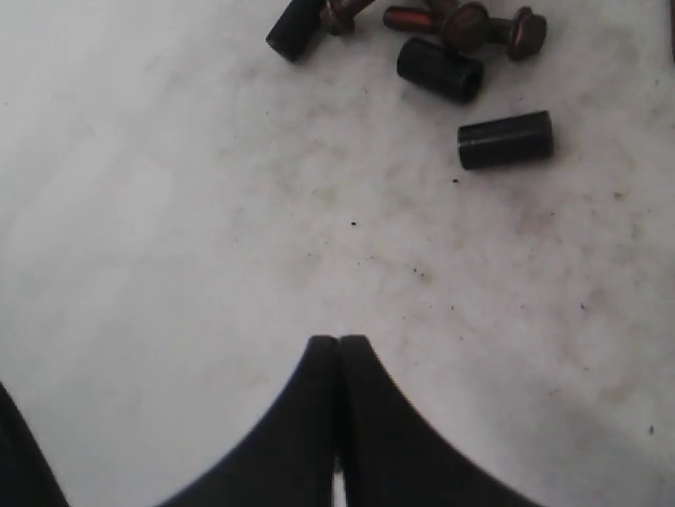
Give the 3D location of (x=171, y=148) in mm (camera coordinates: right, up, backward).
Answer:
(-89, 45, -281)

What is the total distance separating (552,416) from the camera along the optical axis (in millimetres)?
180

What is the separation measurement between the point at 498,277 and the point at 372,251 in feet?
0.171

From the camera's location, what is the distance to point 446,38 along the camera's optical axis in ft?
0.668

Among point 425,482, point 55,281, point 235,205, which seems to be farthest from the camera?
point 55,281

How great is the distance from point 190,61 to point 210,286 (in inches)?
4.98

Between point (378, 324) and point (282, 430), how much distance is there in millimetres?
138

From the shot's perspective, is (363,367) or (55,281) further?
(55,281)

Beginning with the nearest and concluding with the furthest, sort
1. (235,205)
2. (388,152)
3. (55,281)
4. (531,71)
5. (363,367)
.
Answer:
(363,367) → (531,71) → (388,152) → (235,205) → (55,281)

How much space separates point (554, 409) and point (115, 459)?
0.209 meters

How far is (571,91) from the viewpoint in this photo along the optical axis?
196mm

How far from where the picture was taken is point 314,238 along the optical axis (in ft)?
0.764

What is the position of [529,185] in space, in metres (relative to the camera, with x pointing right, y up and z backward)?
(0.073, 0.017, -0.196)

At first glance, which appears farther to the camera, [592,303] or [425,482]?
[592,303]

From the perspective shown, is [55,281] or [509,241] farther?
[55,281]

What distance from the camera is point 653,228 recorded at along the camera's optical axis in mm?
176

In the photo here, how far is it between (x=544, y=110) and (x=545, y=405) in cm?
10.4

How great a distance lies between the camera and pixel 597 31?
0.643 feet

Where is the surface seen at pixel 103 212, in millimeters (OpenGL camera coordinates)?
(-132, 10, -295)

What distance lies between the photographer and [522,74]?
0.674 ft

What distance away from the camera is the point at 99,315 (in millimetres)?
282

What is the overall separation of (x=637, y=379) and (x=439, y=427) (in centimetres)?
6.9

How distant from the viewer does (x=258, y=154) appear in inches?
10.05
